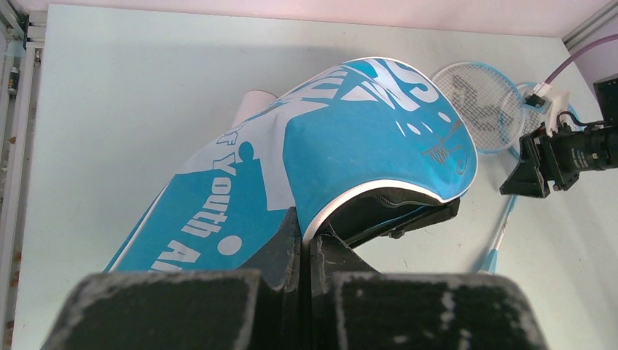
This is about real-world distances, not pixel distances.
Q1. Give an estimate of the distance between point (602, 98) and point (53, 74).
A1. A string stretched from point (602, 98) to point (53, 74) would measure 730 mm.

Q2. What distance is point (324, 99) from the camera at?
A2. Along the camera's viewing axis, point (324, 99) is 175 mm out.

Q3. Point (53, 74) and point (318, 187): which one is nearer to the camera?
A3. Measured from the camera, the closer of point (53, 74) and point (318, 187) is point (318, 187).

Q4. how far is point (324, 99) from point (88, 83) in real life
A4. The straight-line distance between point (88, 83) and point (324, 99) is 429 mm.

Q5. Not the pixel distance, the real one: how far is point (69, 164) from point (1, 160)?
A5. The straight-line distance between point (69, 164) and point (1, 160) is 99 mm.

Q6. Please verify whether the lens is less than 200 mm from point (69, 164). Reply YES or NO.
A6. NO

